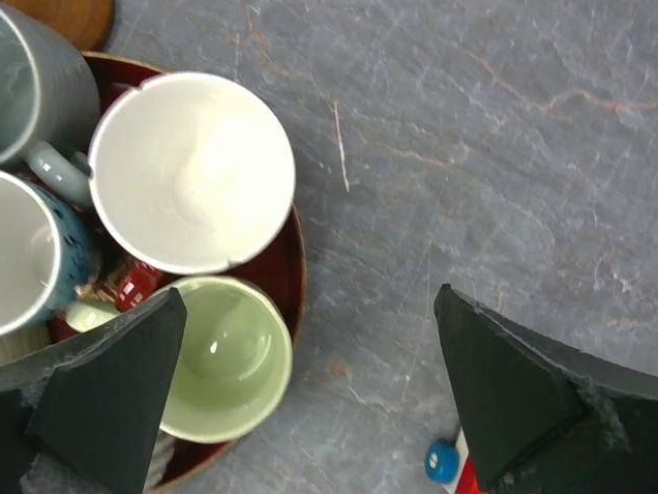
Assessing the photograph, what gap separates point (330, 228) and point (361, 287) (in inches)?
1.99

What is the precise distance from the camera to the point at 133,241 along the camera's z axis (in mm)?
235

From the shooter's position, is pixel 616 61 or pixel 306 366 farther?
pixel 616 61

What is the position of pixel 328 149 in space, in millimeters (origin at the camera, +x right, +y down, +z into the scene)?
(-1, -74, 341)

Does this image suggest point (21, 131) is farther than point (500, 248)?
No

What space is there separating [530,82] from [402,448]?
308 mm

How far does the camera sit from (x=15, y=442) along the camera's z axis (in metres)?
0.064

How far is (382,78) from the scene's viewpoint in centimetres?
34.9

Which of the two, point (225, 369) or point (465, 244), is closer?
point (225, 369)

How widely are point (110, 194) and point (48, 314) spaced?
0.069 meters

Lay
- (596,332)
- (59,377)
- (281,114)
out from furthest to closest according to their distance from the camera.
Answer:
(596,332)
(281,114)
(59,377)

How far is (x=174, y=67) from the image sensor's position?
0.327 meters

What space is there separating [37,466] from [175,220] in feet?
0.712

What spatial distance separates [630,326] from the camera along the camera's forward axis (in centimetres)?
37.3

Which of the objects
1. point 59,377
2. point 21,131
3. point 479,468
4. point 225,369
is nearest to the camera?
point 59,377

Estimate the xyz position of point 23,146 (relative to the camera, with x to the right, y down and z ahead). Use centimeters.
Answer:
(-15.6, -5.1, 22.1)

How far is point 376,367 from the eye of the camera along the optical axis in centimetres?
34.0

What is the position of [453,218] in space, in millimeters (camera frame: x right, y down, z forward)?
(97, -23, 353)

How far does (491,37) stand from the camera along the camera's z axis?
36.4 centimetres

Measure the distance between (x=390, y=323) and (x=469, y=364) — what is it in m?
0.225

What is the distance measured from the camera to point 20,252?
0.799 feet

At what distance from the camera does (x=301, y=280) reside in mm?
308

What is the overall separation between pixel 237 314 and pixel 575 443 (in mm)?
265
